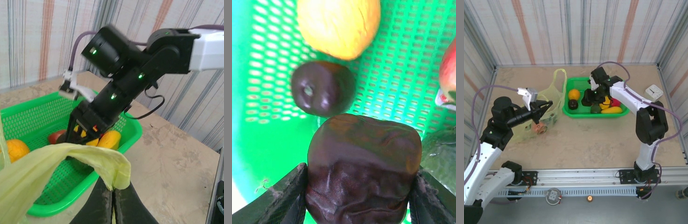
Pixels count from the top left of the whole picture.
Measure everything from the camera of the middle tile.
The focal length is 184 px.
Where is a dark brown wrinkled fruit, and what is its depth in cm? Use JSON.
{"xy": [364, 168], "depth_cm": 7.1}
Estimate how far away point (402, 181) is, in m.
0.074
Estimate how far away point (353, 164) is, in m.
0.071
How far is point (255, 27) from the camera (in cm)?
14.9
